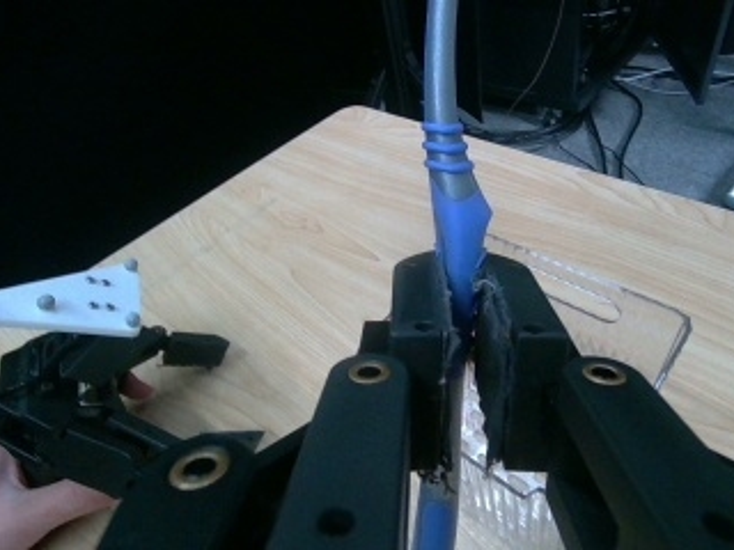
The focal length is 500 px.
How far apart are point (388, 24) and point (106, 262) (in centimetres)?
116.8

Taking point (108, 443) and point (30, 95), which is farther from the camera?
point (30, 95)

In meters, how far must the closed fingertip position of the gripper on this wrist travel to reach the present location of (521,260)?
0.131

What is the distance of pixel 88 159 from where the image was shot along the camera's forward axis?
3.232ft

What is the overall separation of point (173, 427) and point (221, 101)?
97.1cm

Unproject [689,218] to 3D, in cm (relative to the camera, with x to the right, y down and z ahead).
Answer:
(25.8, -4.5, 37.8)

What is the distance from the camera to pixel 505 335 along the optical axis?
0.254 ft

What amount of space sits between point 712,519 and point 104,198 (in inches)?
45.16

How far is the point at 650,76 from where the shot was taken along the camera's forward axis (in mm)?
1745

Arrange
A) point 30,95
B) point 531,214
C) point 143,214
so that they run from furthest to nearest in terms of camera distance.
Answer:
point 143,214, point 30,95, point 531,214

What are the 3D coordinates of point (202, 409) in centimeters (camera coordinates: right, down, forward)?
(-11.1, 9.2, 35.0)

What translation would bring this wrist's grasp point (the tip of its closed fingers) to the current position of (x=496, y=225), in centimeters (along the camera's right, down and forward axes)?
(9.3, -4.9, 30.8)

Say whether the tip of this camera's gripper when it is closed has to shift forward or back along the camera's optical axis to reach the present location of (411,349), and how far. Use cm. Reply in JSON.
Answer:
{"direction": "back", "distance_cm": 3.5}

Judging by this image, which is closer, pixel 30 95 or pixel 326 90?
pixel 30 95

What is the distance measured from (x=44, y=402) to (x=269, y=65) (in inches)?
44.40

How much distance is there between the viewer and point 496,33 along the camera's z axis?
4.949 feet

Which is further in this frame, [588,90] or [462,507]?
[588,90]

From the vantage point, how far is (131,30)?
3.168 ft

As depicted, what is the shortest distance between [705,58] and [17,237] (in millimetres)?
1641

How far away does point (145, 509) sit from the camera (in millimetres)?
53

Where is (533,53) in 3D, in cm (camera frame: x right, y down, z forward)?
(50.5, -67.2, 147.0)

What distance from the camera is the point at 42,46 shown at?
872mm

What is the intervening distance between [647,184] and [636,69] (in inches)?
28.84

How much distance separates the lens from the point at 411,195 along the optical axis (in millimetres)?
474

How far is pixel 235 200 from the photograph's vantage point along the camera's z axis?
531mm

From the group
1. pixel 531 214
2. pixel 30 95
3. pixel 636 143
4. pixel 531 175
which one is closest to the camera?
pixel 531 214

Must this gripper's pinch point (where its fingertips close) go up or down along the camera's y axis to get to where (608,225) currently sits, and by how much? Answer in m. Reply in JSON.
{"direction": "up", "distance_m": 0.047}
